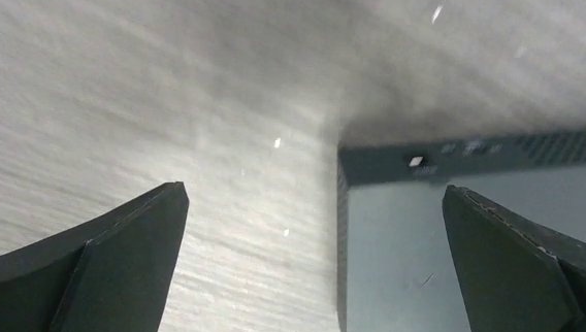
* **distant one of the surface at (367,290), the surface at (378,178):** the surface at (367,290)
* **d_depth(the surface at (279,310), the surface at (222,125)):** 2.4 inches
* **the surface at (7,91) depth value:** 6.0 inches
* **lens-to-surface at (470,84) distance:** 6.3 inches
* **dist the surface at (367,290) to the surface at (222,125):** 3.5 inches
